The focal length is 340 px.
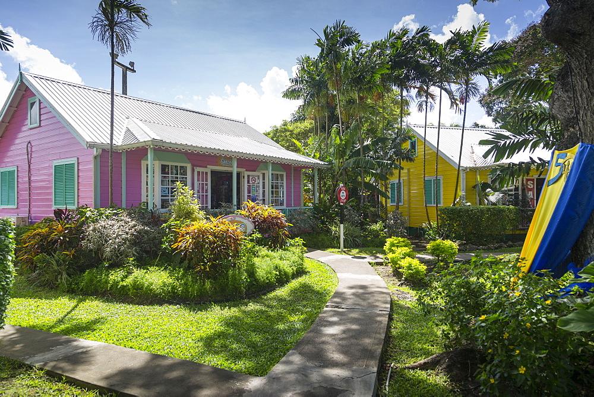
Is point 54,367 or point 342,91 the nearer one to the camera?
point 54,367

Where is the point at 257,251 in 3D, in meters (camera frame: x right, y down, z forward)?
(-1.00, 1.34, 8.68)

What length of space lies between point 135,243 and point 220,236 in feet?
8.34

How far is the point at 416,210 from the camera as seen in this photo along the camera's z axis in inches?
742

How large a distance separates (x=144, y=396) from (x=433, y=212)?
667 inches

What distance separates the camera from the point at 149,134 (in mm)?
10422

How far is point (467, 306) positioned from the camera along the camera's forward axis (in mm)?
3561

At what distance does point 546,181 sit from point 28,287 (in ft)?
33.4

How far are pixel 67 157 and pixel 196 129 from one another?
4970 mm

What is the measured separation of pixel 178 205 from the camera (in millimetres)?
8820

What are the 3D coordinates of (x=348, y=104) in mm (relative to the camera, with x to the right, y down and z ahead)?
(2664, -4795, 17656)

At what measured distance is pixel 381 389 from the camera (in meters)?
3.46

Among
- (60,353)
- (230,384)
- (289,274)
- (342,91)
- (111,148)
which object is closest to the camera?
(230,384)

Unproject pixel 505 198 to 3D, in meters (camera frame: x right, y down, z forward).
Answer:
(9.06, 0.01, 14.99)

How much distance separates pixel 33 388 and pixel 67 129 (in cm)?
1100

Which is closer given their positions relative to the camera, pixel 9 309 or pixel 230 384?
pixel 230 384

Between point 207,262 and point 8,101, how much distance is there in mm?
12918

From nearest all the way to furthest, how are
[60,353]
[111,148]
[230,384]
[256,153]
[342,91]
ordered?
[230,384], [60,353], [111,148], [256,153], [342,91]

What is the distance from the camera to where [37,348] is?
425cm

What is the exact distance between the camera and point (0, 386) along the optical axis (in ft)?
11.4

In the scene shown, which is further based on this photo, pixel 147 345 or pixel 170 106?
pixel 170 106

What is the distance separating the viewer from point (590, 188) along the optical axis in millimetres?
4344

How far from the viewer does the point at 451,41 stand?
14516 millimetres
